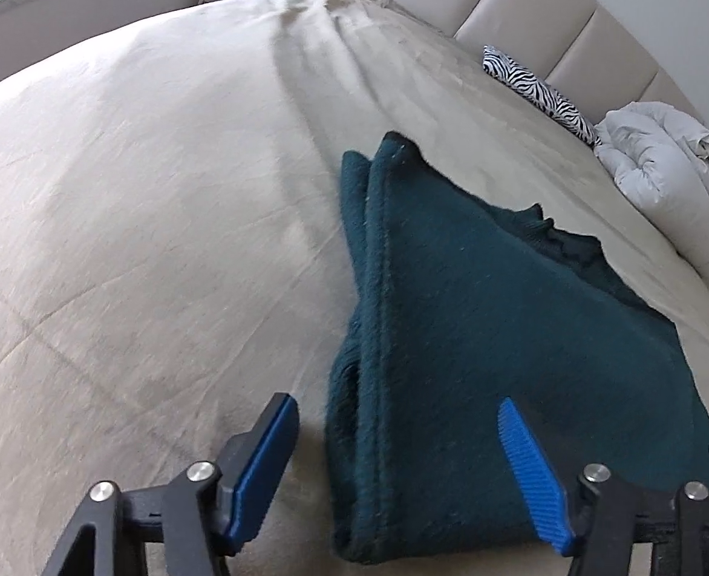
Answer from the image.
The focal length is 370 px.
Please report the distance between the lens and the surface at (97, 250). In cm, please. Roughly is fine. about 13 centimeters
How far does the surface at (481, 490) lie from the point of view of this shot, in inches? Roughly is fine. about 5 inches
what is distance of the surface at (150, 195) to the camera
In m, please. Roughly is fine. about 0.16 meters
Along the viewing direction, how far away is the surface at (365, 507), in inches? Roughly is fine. about 4 inches
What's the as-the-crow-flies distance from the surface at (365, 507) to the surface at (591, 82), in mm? about 1934 millimeters
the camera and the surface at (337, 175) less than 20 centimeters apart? no
